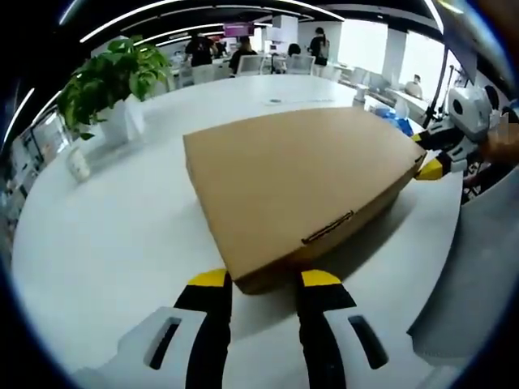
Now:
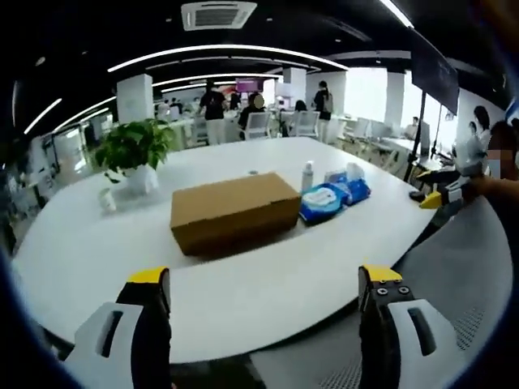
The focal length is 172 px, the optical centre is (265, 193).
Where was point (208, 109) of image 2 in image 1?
[194, 56]
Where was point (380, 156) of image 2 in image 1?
hidden
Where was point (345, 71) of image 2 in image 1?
[341, 22]
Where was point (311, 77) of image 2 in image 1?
[303, 25]
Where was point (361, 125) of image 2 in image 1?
[358, 74]
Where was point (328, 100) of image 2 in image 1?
[324, 46]
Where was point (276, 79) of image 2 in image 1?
[264, 28]
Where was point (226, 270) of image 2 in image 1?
hidden
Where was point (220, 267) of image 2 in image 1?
hidden
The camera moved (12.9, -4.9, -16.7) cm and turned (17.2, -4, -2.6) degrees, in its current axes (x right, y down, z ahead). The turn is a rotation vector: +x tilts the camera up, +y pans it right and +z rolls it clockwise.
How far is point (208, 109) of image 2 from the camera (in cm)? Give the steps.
Match in image 1: (194, 56)
Lens distortion: too large to triangulate
Depth ≈ 257.8 cm
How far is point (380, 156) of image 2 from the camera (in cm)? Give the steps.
Match in image 1: hidden, so can't triangulate
Depth ≈ 318.0 cm
